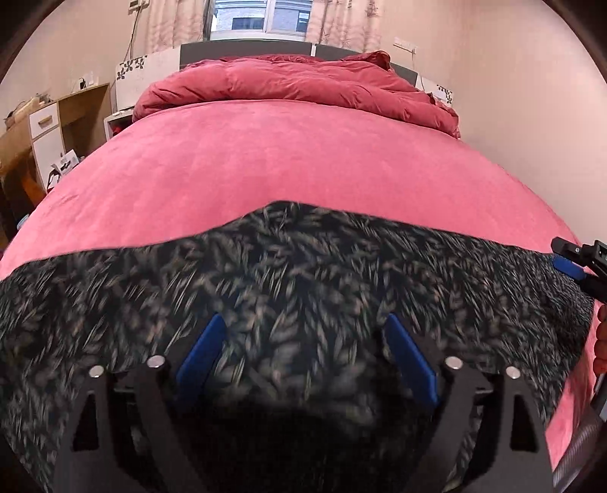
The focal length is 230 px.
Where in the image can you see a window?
[259,22]

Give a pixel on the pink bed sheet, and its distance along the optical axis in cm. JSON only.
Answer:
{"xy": [304, 159], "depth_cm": 29.9}

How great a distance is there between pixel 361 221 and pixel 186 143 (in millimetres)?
322

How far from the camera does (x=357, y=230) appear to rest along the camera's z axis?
177 millimetres

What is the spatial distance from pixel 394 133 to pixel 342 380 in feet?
2.277

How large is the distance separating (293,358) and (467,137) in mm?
2460

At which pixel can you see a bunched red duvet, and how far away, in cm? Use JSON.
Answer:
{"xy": [296, 83], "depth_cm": 75.9}

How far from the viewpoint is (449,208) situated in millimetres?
269

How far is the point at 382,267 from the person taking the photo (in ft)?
0.528

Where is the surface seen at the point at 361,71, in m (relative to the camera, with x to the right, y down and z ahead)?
(0.368, -1.116, 1.077)

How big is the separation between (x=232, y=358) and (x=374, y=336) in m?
0.080

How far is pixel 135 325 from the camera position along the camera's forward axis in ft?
0.336

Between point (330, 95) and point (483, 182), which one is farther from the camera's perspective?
point (330, 95)

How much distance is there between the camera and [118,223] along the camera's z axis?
0.171 metres

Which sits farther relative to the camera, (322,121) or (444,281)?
(322,121)

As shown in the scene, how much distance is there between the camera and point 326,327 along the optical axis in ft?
0.409

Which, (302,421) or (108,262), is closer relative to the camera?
(302,421)

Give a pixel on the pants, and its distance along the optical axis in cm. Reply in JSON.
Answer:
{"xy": [288, 280], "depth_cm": 14.3}

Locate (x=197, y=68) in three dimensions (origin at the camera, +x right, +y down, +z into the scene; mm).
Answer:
(-450, -795, 688)

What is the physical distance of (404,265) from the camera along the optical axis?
0.541ft

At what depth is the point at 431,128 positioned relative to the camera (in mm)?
986
